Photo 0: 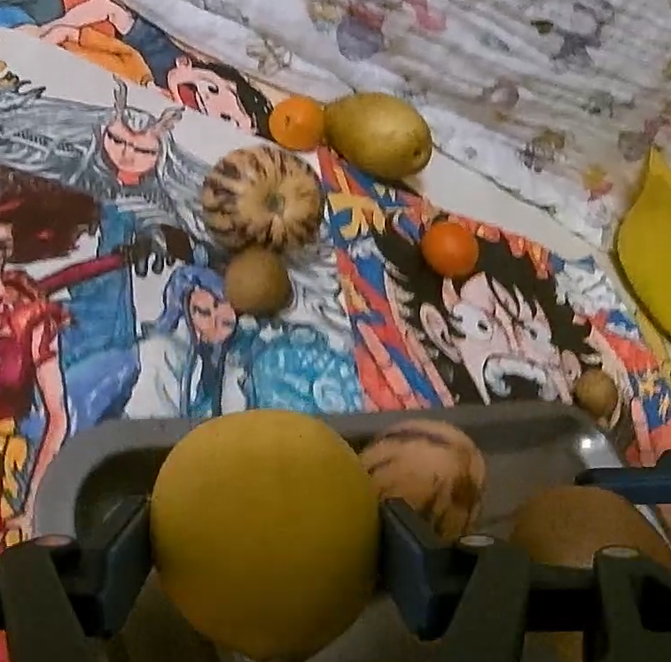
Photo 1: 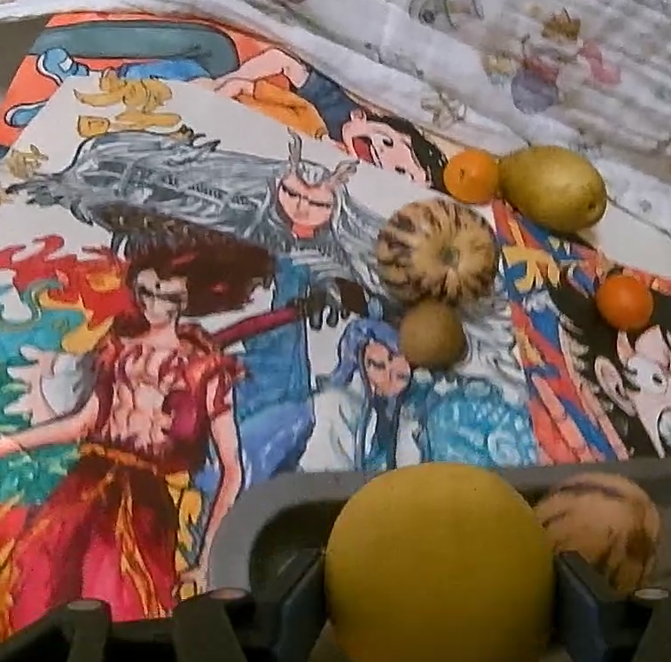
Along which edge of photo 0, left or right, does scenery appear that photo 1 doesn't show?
Right.
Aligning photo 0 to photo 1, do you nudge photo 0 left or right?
Right.
